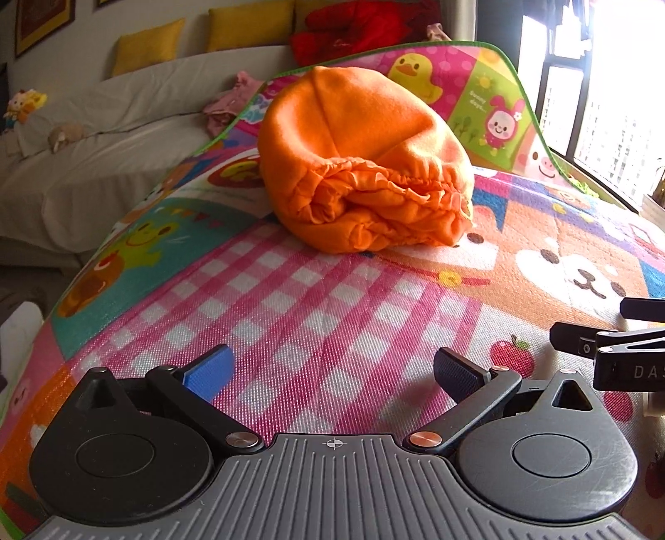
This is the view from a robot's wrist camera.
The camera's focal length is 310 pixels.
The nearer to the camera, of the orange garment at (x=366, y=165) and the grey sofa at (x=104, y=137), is the orange garment.
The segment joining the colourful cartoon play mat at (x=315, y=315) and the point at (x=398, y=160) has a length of 0.13 m.
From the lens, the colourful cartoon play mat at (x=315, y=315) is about 0.18 m away.
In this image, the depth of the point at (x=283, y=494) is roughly 0.05 m.
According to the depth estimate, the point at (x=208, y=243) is 0.24 m from the camera.
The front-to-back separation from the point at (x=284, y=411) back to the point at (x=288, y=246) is 0.10 m.
